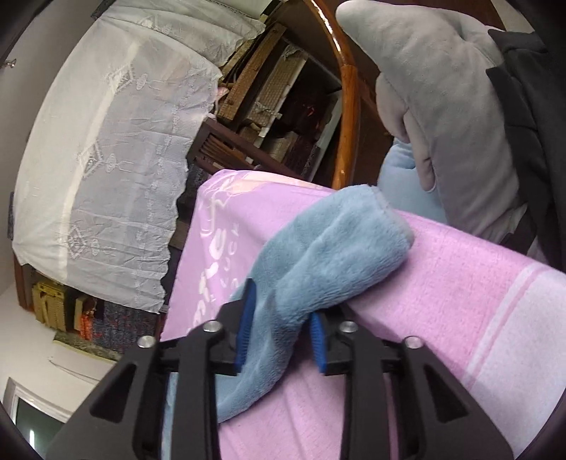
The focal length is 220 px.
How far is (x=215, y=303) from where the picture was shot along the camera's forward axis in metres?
0.27

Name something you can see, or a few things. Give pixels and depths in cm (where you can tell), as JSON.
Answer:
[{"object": "grey plush toy", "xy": [442, 88]}, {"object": "blanket", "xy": [424, 318], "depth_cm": 7.0}]

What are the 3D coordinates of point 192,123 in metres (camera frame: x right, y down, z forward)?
(-0.438, -0.540, 0.925)

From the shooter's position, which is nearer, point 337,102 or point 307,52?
point 307,52

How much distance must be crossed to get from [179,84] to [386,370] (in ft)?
4.00

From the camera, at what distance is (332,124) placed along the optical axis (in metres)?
1.32

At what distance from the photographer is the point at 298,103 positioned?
1.19 meters

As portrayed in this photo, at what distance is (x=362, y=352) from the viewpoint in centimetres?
6.1

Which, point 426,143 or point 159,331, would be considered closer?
point 426,143

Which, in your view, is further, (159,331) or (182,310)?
(159,331)

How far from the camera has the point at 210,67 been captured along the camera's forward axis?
32.60 inches

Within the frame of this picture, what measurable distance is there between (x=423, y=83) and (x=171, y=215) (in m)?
1.12

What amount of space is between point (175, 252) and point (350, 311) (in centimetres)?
124.8

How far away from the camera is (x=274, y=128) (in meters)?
1.19

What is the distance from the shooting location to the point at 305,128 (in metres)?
1.26

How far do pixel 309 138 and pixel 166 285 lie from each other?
1280mm

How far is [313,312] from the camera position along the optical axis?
0.09 metres

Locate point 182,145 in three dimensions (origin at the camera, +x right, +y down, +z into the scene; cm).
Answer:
(-49.0, -43.0, 94.8)
